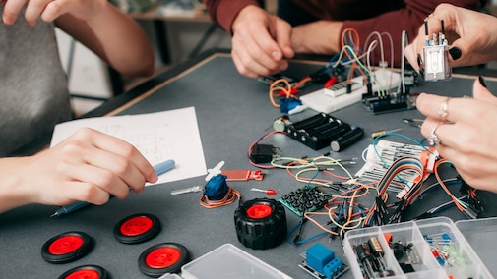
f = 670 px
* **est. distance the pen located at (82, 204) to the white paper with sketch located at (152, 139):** 0.132 m.
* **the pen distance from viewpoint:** 0.630 m.
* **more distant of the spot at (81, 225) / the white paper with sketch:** The white paper with sketch.
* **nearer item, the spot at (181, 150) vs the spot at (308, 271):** The spot at (308, 271).
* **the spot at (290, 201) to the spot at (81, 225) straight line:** 0.193 m.
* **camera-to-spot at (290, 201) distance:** 0.616 m.
